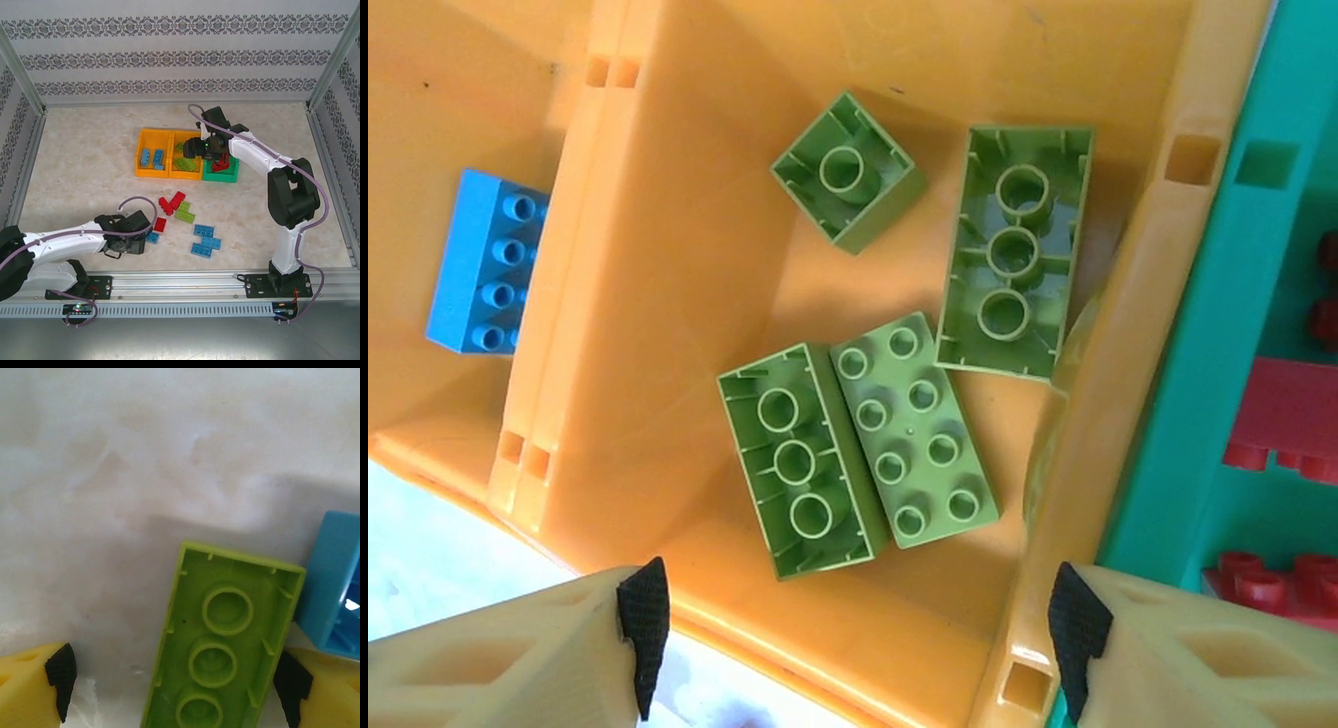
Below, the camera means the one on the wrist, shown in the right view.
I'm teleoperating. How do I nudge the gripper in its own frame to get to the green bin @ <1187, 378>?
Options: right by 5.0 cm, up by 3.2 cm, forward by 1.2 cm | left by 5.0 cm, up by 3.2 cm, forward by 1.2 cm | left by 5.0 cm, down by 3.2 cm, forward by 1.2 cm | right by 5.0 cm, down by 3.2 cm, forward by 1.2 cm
right by 5.0 cm, up by 3.2 cm, forward by 1.2 cm
